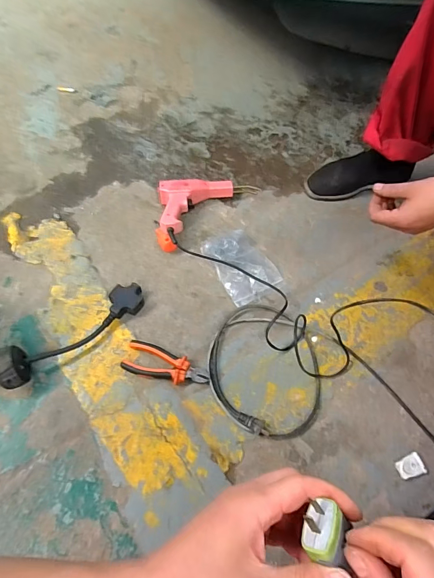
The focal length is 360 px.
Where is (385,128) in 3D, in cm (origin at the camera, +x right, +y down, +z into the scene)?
(33.0, -31.5, 71.1)

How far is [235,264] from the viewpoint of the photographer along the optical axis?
0.742 m

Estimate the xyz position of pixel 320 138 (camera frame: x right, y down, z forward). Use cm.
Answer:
(27.9, -40.6, 97.7)

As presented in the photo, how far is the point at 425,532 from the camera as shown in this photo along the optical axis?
0.224 metres

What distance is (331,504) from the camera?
25.2 centimetres

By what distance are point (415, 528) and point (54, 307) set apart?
66.7cm

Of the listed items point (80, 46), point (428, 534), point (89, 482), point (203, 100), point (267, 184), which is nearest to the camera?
point (428, 534)

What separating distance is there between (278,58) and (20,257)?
1001 mm

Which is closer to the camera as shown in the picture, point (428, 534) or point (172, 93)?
point (428, 534)

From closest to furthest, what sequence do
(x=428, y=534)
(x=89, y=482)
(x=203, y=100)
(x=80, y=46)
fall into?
(x=428, y=534)
(x=89, y=482)
(x=203, y=100)
(x=80, y=46)

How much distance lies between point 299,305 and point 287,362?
0.124m

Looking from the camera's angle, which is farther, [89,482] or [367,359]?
[367,359]

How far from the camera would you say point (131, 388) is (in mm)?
633

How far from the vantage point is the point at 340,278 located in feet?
2.466

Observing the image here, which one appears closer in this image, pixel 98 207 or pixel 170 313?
pixel 170 313

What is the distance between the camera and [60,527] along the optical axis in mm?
531

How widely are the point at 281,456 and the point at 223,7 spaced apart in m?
1.511

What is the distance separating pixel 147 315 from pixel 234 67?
0.885 meters

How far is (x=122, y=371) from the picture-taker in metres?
0.647

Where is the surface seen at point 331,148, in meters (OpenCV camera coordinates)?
(0.302, -0.371, 0.959)

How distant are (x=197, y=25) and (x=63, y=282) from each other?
1111mm

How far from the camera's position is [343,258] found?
778 millimetres

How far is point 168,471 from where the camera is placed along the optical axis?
1.861 ft
